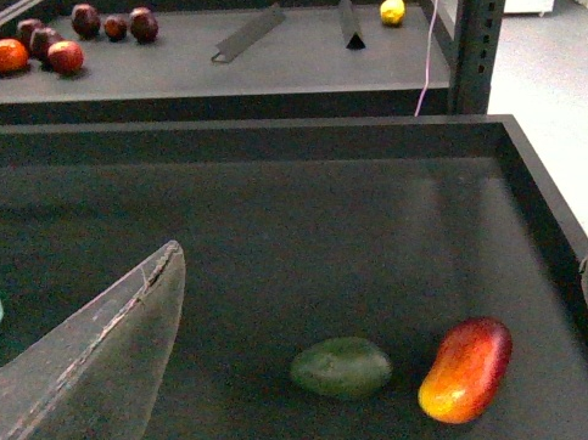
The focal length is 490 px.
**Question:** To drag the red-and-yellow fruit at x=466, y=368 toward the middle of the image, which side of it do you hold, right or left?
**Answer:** Left.

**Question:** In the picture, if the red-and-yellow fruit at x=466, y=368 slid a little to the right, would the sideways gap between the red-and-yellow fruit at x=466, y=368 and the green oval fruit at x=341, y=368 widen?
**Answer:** Yes.

